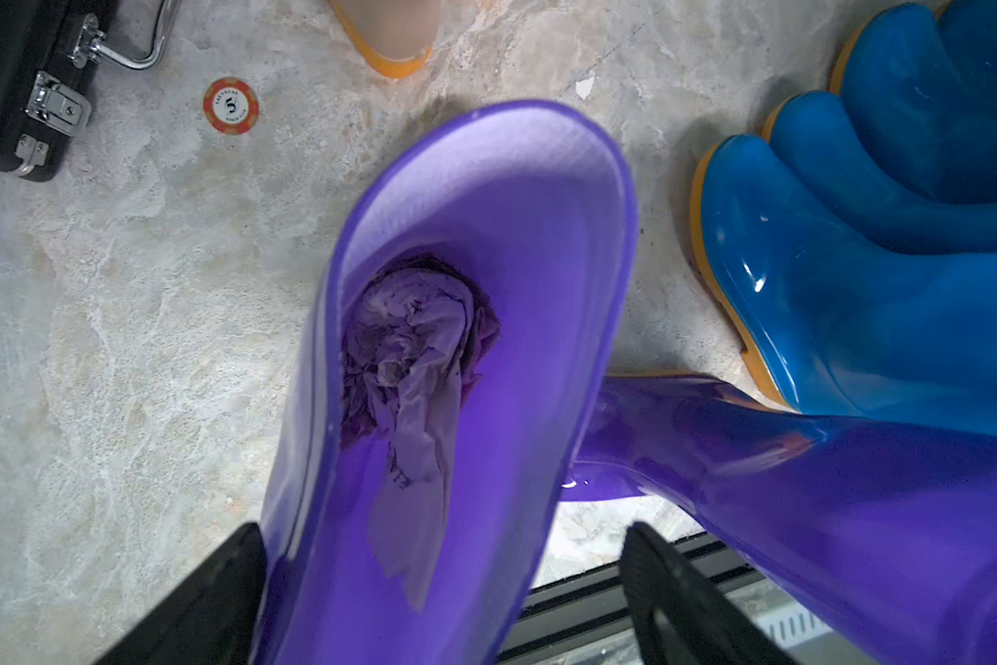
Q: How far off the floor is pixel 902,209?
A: approximately 3.3 inches
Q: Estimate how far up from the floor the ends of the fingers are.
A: approximately 10.4 inches
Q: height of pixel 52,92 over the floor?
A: approximately 1.8 inches
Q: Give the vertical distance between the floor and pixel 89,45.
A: approximately 1.3 inches
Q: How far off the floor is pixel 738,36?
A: approximately 0.0 inches
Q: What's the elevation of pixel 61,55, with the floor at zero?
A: approximately 1.6 inches
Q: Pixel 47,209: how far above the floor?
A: approximately 0.0 inches
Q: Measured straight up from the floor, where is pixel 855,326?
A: approximately 3.8 inches
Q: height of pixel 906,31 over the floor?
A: approximately 1.7 inches
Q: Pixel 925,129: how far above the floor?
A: approximately 2.5 inches
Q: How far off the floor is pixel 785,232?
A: approximately 2.4 inches
